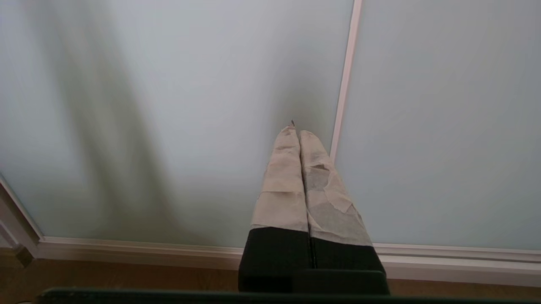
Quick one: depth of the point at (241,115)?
52.9 cm
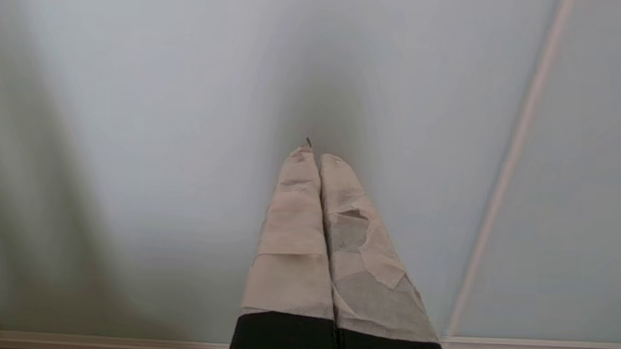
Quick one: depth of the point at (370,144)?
54.3 cm
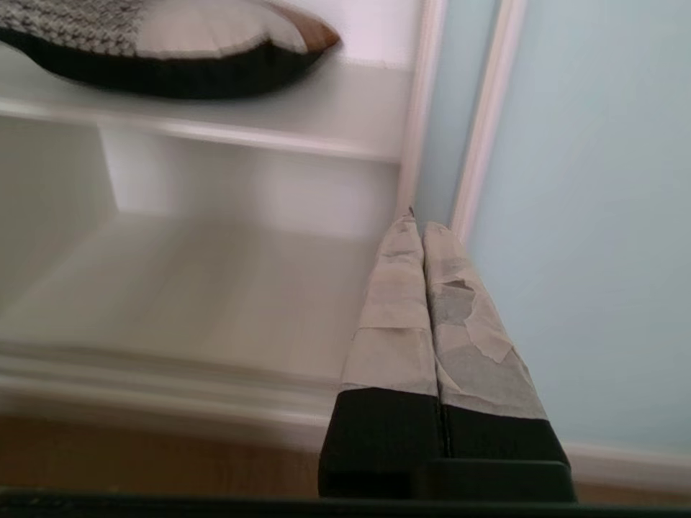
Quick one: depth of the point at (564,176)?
49.6 cm
